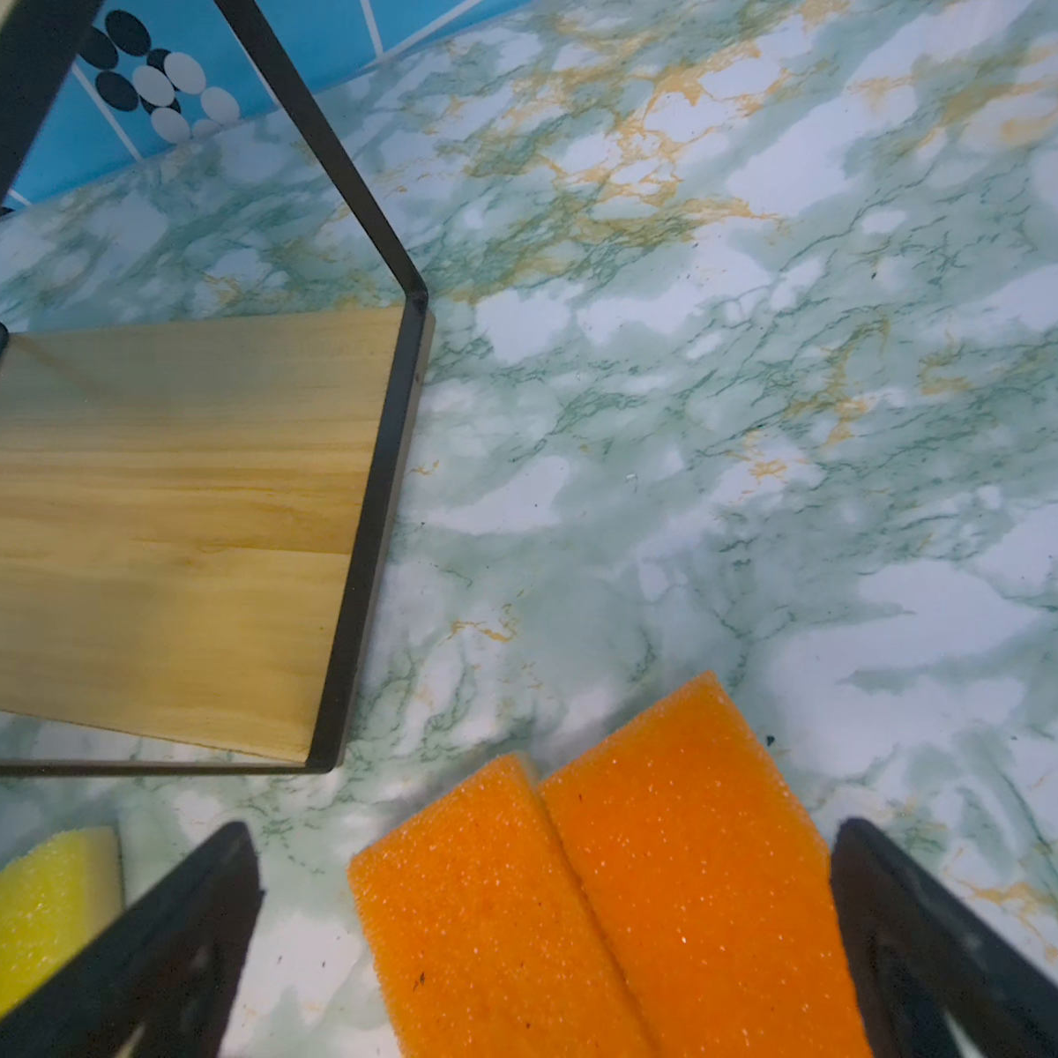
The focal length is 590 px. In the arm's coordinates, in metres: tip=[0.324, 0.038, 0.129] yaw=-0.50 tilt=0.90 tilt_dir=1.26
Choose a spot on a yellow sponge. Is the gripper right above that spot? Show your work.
Yellow sponge: pixel (16, 923)
Spot straight below the gripper: (611, 821)
Offset right in the image ≈ -0.224 m
Offset up in the image ≈ -0.034 m
Image right, in the arm's axes = (cos(yaw), sin(yaw)) = (cos(-0.50), sin(-0.50)) = (0.878, -0.479)
Image up, in the arm's axes = (-sin(yaw), cos(yaw)) = (0.479, 0.878)
Move = offset right · image right + offset up · image up = -0.224 · (0.878, -0.479) + (-0.034) · (0.479, 0.878) = (-0.213, 0.077) m
Target = tip + move = (0.324, 0.038) + (-0.213, 0.077) = (0.111, 0.115) m
Length of the move = √((-0.213)² + 0.077²) = 0.226 m
Lined up (within 0.02 m)? 0.226 ≥ 0.02, so no
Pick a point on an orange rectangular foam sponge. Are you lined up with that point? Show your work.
Orange rectangular foam sponge: pixel (698, 853)
Spot straight below the gripper: (611, 821)
Offset right in the image ≈ 0.026 m
Offset up in the image ≈ -0.008 m
Image right, in the arm's axes = (cos(yaw), sin(yaw)) = (cos(-0.50), sin(-0.50)) = (0.878, -0.479)
Image up, in the arm's axes = (-sin(yaw), cos(yaw)) = (0.479, 0.878)
Move = offset right · image right + offset up · image up = 0.026 · (0.878, -0.479) + (-0.008) · (0.479, 0.878) = (0.019, -0.019) m
Target = tip + move = (0.324, 0.038) + (0.019, -0.019) = (0.343, 0.019) m
Length of the move = √(0.019² + (-0.019)²) = 0.027 m
Lined up (within 0.02 m)? 0.027 ≥ 0.02, so no
